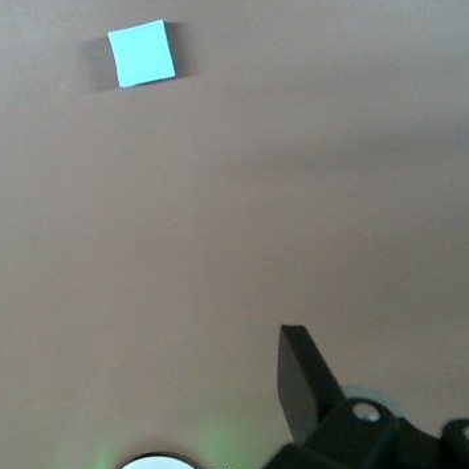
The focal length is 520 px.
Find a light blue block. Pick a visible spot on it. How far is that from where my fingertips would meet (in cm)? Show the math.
Where the fingertips would meet: at (128, 354), depth ~ 16.4 cm
Light blue block: at (139, 48), depth ~ 53.4 cm
Ahead = object depth - fingertip depth = 53.4 - 16.4 = 37.0 cm
Right of the fingertips ~ -1.1 cm
Down from the fingertips ~ -17.9 cm
Distance = sqrt(ahead**2 + right**2 + down**2) = sqrt(37.0**2 + (-1.1)**2 + (-17.9)**2) = 41.1 cm
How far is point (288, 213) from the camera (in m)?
0.628
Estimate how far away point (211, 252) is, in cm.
63.9
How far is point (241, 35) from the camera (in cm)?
58.4
